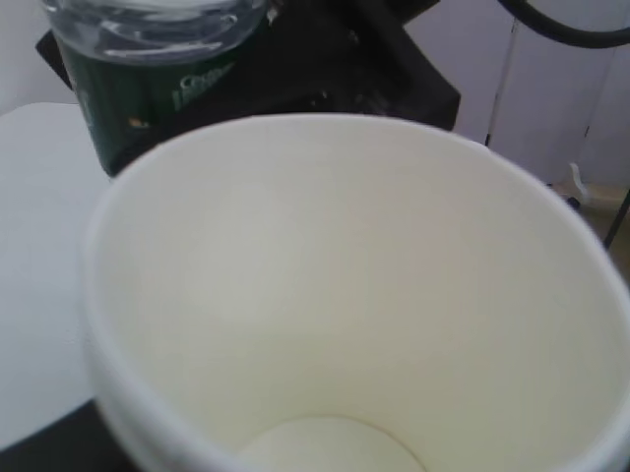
Query: Checking: how far is pixel (x=489, y=32) from my camera right now?
Result: 1.64m
Query: I'd like the distance from the camera to pixel (x=26, y=164).
Result: 0.48m
Query: Pixel (x=592, y=24) and pixel (x=523, y=151): which one is nearer to the camera?
Result: pixel (x=592, y=24)
Query: Where along the depth axis is pixel (x=542, y=83), counting from the camera?
Result: 1.75m
Query: If I'm looking through this camera, how far away is pixel (x=544, y=162)?
Result: 1.97m
Query: Checking: how far is pixel (x=46, y=332) from my camera right now?
Result: 0.30m
